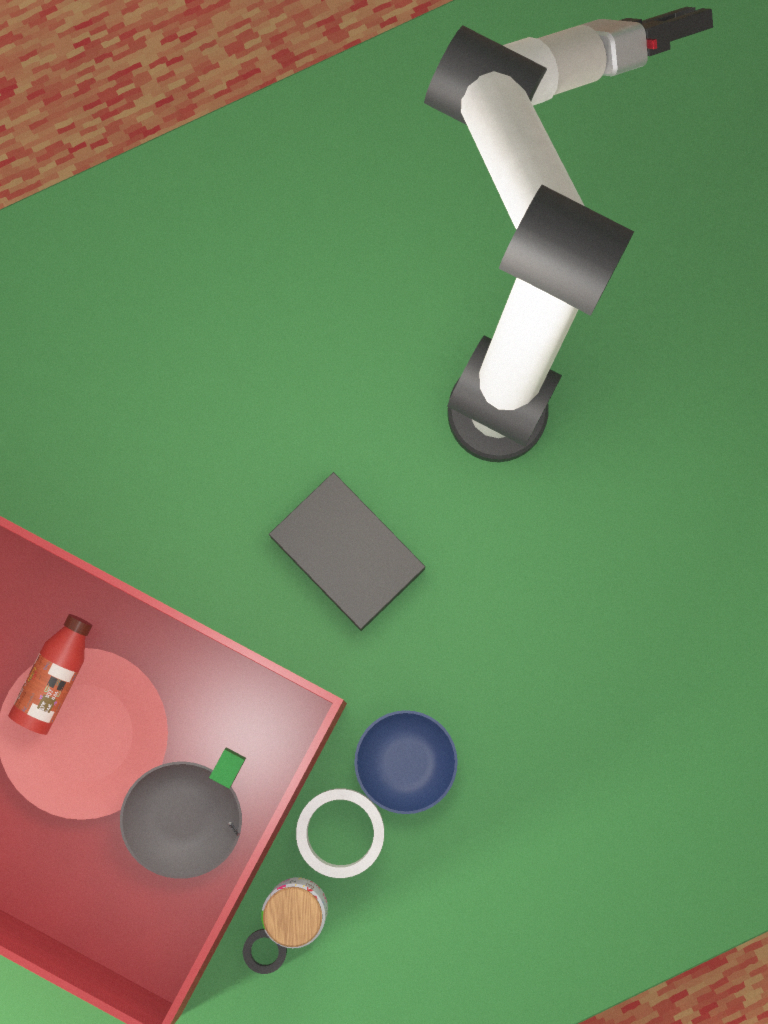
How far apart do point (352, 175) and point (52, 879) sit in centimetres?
88.9

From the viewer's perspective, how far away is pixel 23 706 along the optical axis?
244.8 centimetres

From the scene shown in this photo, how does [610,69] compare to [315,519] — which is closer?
[610,69]

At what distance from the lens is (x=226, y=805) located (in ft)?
8.109

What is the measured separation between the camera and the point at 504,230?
2566 millimetres

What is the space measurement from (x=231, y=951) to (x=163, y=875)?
118 mm

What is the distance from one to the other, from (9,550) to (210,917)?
1.579ft

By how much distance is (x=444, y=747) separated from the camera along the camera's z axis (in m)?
2.486

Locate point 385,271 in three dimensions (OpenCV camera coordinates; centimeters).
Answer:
(0.2, -28.3, 256.1)

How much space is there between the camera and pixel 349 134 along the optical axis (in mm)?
2578

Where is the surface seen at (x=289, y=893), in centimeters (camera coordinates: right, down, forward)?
(-10.2, 41.2, 235.3)

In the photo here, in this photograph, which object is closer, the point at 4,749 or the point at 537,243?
the point at 537,243

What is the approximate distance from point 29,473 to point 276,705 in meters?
0.395

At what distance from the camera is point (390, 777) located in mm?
2495

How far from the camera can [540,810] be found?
249.5cm

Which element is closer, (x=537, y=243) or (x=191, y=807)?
(x=537, y=243)

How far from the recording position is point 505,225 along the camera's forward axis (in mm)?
2567
